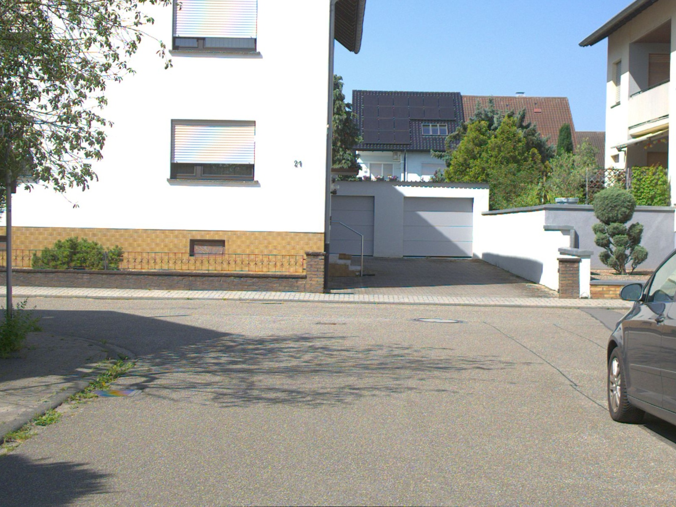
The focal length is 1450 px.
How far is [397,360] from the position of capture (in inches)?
641

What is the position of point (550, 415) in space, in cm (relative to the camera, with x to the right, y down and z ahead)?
(175, 133, 1192)

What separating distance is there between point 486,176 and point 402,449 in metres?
52.8

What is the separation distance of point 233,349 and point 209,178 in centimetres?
1459

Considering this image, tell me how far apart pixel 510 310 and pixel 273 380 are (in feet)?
38.2

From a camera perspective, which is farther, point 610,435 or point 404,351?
point 404,351

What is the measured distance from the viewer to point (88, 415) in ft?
38.5

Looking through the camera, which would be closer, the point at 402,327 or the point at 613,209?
the point at 402,327

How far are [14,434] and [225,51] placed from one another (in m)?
22.1

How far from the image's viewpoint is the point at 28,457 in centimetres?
964

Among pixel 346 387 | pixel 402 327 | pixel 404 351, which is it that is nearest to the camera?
pixel 346 387

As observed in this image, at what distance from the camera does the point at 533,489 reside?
852cm

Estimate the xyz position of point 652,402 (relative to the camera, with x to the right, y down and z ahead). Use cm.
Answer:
(235, 110, 1084)

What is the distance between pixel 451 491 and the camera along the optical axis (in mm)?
8397

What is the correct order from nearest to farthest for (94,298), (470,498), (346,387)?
(470,498) < (346,387) < (94,298)

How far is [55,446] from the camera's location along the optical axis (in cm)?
1009

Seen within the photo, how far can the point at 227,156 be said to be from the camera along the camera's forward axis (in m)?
31.9

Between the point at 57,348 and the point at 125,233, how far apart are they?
1518 cm

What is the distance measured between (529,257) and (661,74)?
635 cm

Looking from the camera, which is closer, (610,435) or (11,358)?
(610,435)

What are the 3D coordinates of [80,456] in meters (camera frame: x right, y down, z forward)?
(-1.72, 1.35, 9.65)

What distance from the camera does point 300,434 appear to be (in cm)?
1065

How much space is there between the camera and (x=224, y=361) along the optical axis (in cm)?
1608
